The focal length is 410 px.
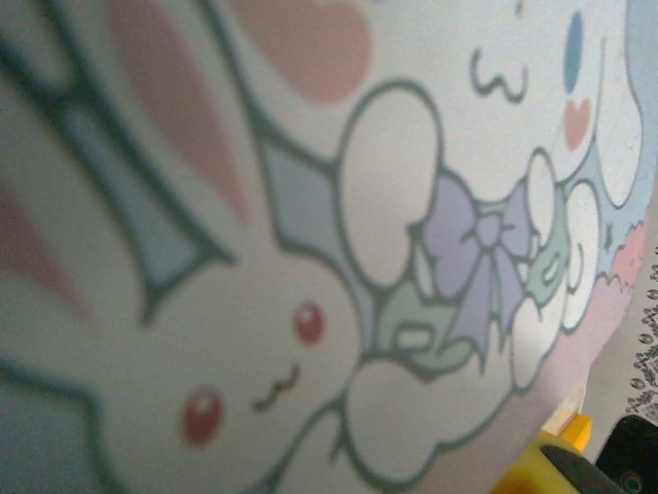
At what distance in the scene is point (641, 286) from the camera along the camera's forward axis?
0.54 metres

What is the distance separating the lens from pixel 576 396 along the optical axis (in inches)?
18.17

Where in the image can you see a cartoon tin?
[339, 258]

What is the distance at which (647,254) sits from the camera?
1.781ft

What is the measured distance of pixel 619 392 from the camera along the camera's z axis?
0.53m

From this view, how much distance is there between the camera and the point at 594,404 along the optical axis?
541mm

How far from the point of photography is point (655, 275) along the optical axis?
53.2 centimetres
